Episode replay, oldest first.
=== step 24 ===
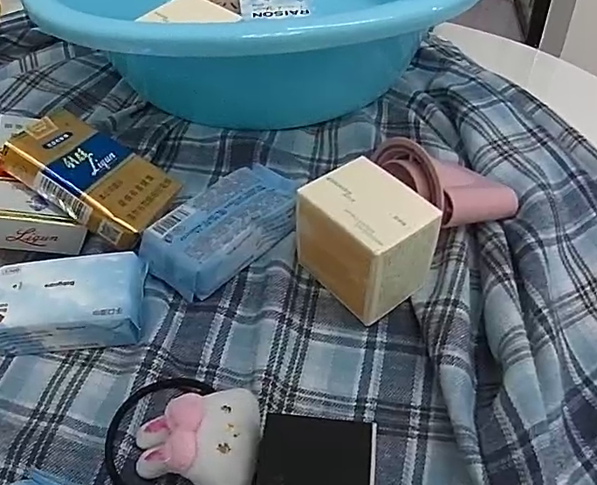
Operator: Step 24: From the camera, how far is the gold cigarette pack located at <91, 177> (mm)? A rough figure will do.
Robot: 254 mm.
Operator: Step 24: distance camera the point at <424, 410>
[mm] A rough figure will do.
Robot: 217 mm.
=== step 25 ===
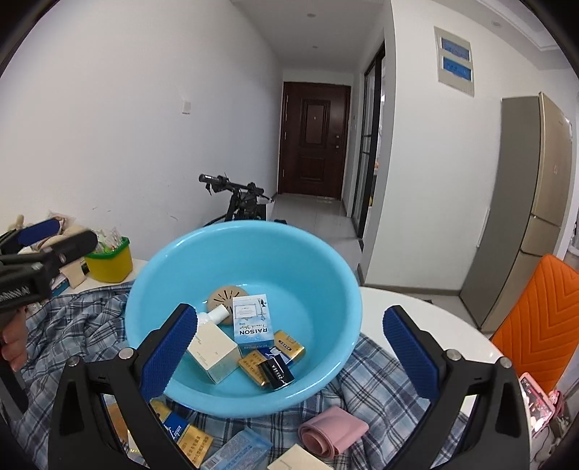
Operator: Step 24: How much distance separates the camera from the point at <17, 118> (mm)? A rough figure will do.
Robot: 281 mm.
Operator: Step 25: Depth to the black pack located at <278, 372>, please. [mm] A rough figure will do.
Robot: 238 mm.
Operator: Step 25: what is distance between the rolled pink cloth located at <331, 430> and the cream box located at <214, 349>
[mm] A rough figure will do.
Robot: 172 mm.
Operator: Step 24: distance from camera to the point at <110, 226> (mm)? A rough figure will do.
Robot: 248 mm.
